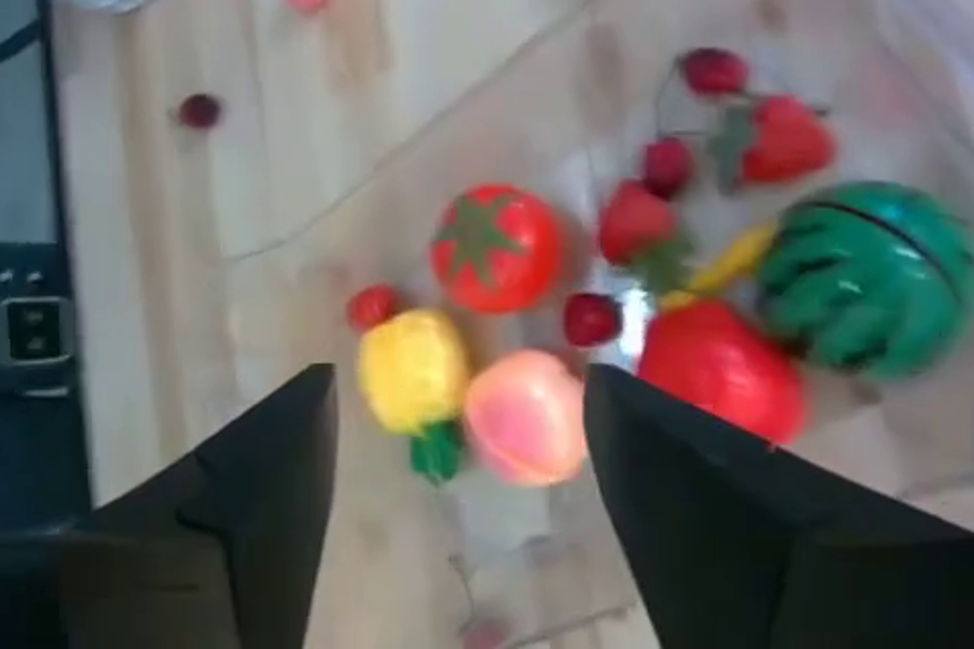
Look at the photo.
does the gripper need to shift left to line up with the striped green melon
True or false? false
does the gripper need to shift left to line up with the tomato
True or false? false
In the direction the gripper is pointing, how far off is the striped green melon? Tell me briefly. Roughly 8.3 cm.
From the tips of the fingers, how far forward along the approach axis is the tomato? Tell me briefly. The tomato: 14.9 cm.
